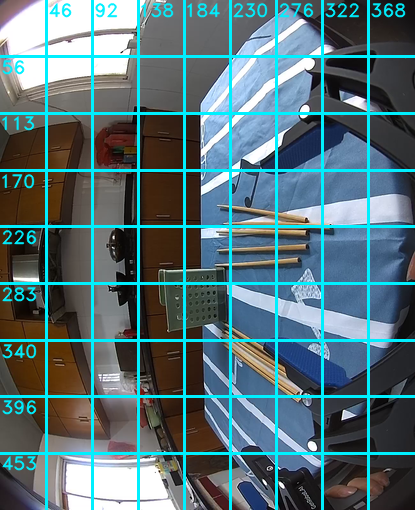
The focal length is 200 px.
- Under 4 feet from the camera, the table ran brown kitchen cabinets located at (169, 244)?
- no
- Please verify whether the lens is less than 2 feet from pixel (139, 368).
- no
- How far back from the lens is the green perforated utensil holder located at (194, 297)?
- It's 1.3 feet away.
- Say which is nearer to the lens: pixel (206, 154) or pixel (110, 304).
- Pixel (206, 154), I think.
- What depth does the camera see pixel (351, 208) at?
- Roughly 0.5 feet.
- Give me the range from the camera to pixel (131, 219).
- Around 6.3 feet.
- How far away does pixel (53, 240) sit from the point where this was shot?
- About 4.6 feet.
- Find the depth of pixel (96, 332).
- Somewhere near 5.7 feet.
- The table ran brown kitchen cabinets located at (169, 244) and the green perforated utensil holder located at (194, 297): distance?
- About 3.8 feet apart.
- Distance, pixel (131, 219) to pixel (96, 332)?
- Roughly 4.2 feet.
